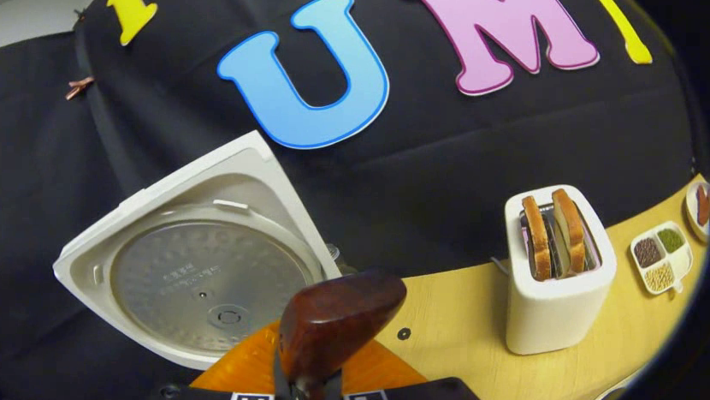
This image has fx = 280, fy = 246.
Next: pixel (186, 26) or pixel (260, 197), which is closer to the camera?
pixel (260, 197)
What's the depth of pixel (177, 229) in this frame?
17.3 centimeters
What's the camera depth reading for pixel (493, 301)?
40.1 centimeters
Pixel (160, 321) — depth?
20.0 centimeters
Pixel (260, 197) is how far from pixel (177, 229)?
7.2 centimeters
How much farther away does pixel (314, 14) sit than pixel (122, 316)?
21.3 centimeters
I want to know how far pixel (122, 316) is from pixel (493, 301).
52.6 centimeters
